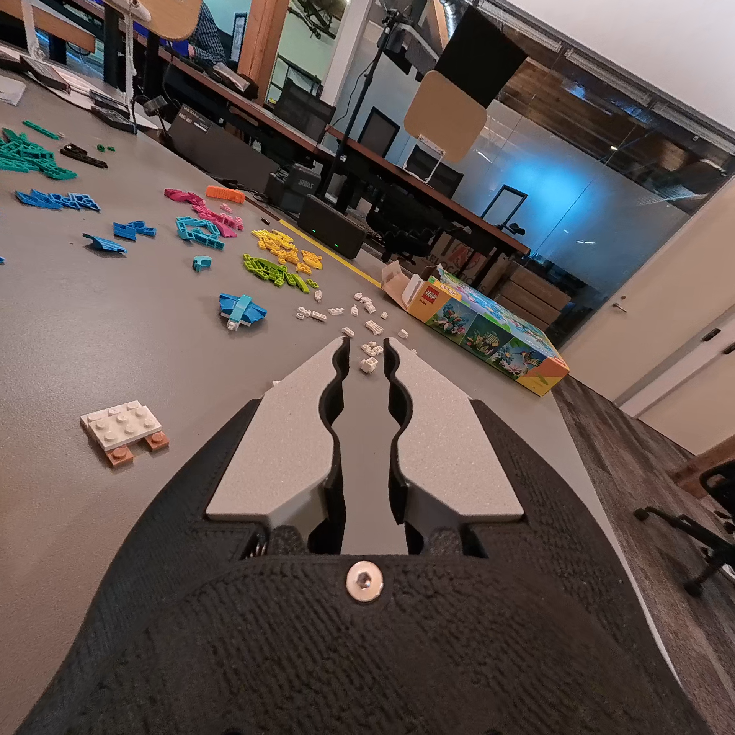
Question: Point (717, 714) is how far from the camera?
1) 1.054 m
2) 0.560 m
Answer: 1

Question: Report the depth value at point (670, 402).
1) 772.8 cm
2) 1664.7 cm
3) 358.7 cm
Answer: 3

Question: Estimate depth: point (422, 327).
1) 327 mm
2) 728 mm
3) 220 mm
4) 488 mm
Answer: 4

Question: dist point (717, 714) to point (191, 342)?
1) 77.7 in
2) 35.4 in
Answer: 1

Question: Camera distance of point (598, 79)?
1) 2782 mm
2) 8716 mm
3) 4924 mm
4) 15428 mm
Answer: 1

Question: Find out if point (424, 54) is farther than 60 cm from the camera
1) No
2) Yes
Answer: 2

